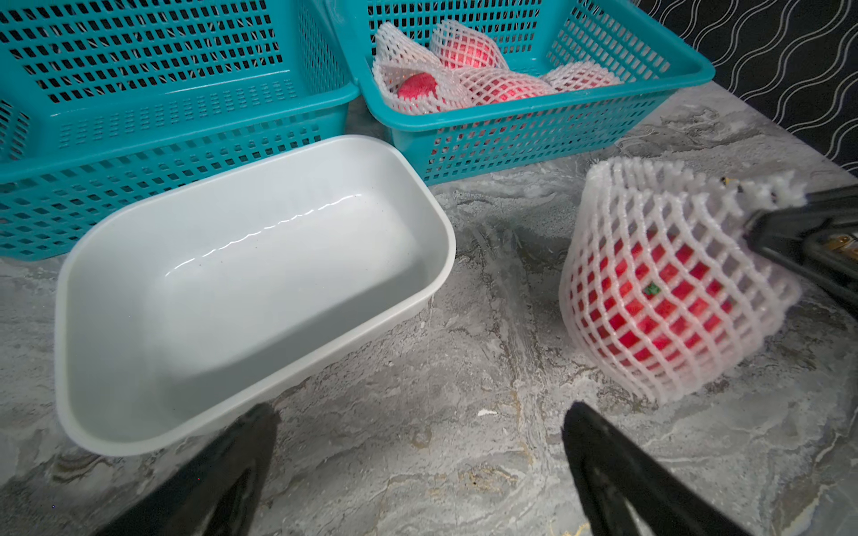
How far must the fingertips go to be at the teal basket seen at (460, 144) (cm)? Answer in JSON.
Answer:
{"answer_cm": 22.7}
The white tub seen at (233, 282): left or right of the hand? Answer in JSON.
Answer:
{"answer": "left"}
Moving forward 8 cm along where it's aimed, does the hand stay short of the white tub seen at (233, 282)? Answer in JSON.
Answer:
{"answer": true}
